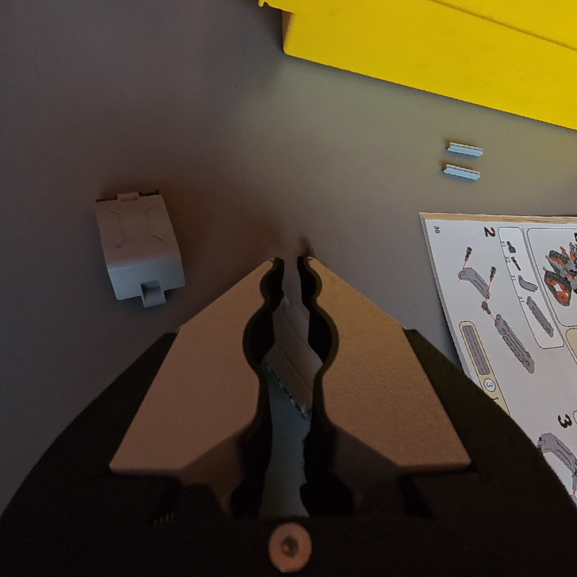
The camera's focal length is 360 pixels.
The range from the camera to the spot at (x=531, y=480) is 6 centimeters.
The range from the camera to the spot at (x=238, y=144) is 17 centimeters.
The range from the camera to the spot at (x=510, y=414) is 16 centimeters.
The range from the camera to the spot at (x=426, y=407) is 7 centimeters.
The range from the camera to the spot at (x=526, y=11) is 17 centimeters.
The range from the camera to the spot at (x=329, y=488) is 14 centimeters.
